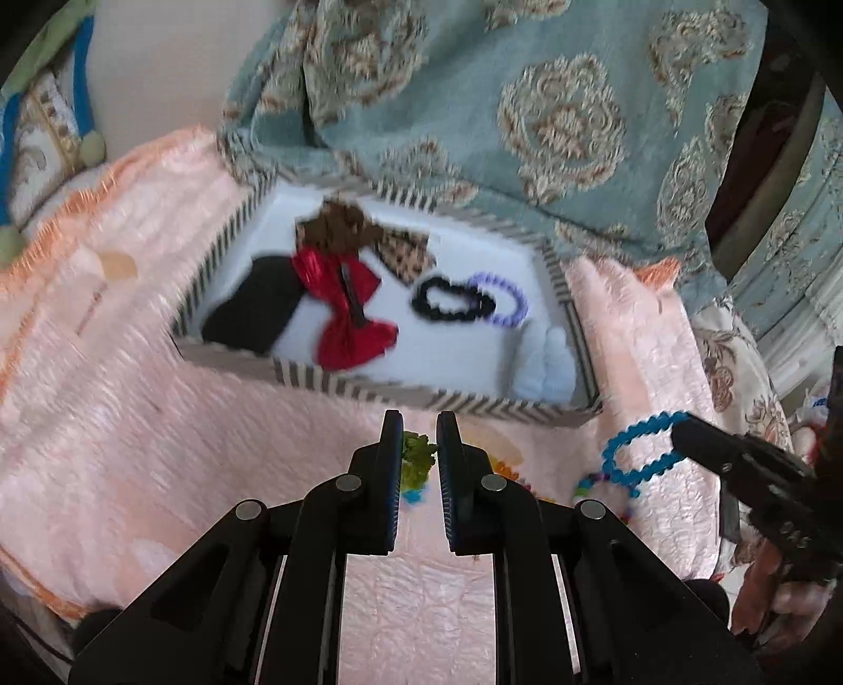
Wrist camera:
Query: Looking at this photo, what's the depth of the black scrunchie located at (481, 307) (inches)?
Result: 11.0 in
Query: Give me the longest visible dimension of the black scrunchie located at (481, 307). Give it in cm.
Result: 6.9 cm
